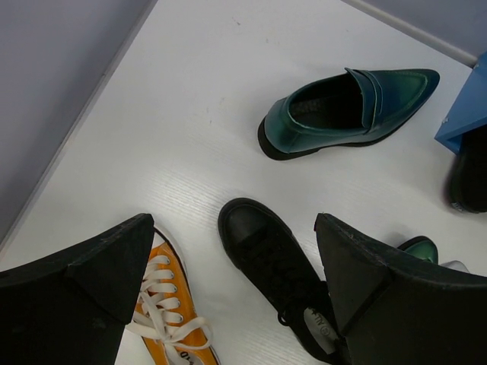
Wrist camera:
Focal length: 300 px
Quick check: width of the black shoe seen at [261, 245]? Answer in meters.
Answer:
Probably around 0.071 m.
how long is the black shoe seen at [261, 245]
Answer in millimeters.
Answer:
Estimated 231 mm.
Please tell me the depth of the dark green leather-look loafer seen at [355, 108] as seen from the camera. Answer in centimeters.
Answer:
Its depth is about 40.9 cm.
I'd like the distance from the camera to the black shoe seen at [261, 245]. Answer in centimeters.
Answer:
The black shoe seen at [261, 245] sits about 37.7 cm away.
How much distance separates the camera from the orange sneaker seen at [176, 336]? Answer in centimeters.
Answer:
I'd estimate 32.2 cm.
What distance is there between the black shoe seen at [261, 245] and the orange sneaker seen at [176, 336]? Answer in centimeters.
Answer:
Straight line: 14.1 cm.
